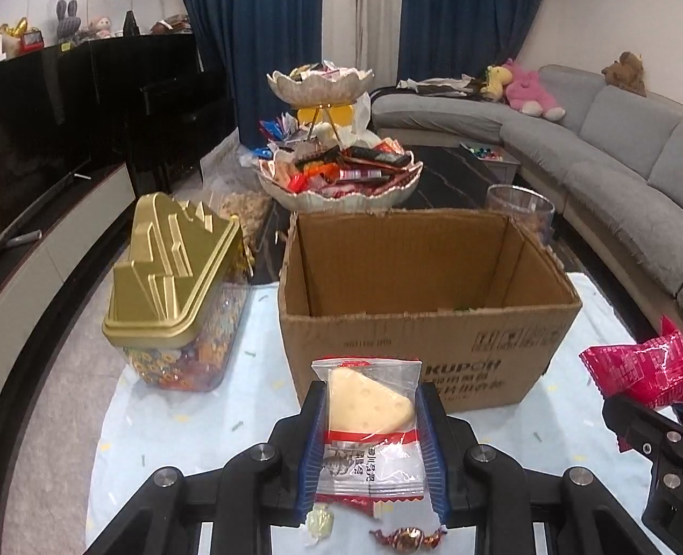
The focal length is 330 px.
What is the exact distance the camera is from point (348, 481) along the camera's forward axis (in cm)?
9.3

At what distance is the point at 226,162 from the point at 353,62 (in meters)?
2.123

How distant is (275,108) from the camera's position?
2302mm

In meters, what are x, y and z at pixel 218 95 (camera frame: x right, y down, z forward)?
(-0.949, -1.375, 2.102)

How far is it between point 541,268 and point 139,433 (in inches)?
18.01

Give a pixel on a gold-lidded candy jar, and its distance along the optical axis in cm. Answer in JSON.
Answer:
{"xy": [177, 286], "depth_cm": 29.5}

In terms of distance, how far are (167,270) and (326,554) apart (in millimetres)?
302

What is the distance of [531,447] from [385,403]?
0.263 meters

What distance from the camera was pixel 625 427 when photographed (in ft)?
0.309

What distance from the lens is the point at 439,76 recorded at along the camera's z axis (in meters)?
2.232

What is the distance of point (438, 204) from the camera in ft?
2.231

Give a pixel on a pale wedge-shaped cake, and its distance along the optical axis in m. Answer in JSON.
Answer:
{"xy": [368, 407], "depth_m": 0.109}

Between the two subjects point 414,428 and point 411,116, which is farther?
point 411,116

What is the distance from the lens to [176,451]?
0.911 ft

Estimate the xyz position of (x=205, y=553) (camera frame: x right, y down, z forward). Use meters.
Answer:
(-0.124, 0.227, 0.189)

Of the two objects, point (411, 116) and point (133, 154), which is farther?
point (411, 116)

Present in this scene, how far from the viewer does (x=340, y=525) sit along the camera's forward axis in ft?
0.733

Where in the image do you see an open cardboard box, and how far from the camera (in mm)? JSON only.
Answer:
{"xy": [419, 340], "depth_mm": 222}

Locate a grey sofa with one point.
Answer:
[671,184]

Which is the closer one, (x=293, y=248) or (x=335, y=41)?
(x=293, y=248)

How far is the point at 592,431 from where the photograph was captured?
0.258 m
